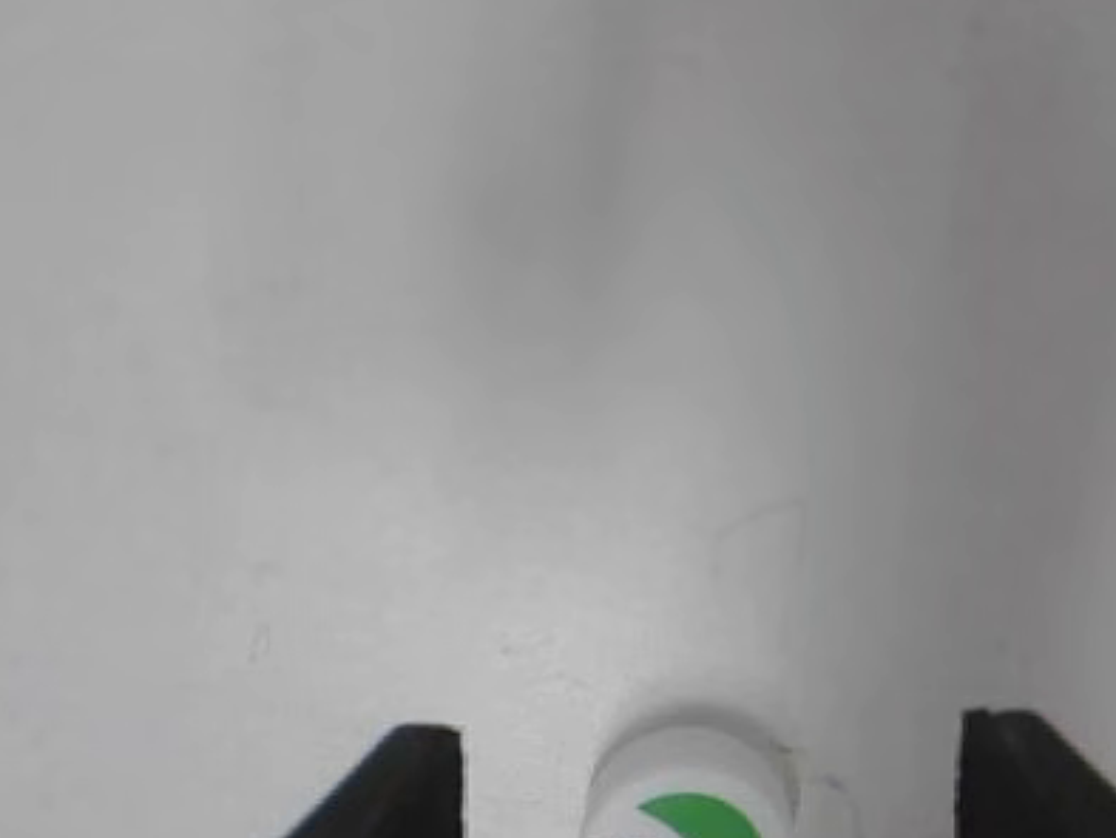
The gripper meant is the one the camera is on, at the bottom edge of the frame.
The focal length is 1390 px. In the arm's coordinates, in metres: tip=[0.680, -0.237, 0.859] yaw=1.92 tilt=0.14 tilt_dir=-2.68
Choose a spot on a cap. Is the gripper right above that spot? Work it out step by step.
Cap: pixel (688, 836)
Where the gripper would land: (715, 536)
Error right in the image ≈ -0.003 m
Error up in the image ≈ -0.040 m
Image right, in the arm's axes = (cos(yaw), sin(yaw)) = (cos(1.92), sin(1.92)) = (-0.342, 0.940)
Image up, in the arm's axes = (-sin(yaw), cos(yaw)) = (-0.940, -0.342)
Move = error right * image right + error up * image up = -0.003 * (-0.342, 0.940) + (-0.040) * (-0.940, -0.342) = (0.039, 0.011) m
Target = tip + move = (0.680, -0.237) + (0.039, 0.011) = (0.719, -0.226) m
Length of the move = sqrt(0.039^2 + 0.011^2) = 0.041 m
Lined up (within 0.02 m)? 0.041 >= 0.02, so no
